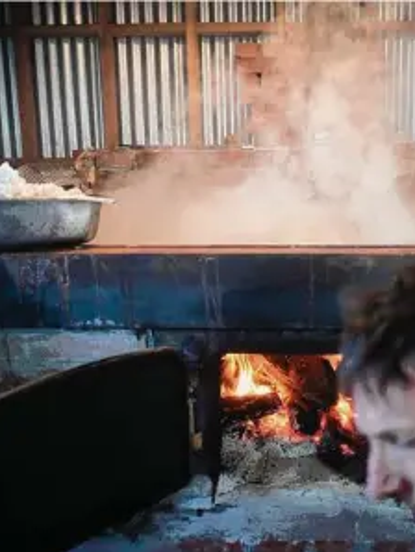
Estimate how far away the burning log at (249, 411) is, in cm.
288.5
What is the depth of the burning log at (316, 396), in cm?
287.5
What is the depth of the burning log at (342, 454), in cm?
270.5
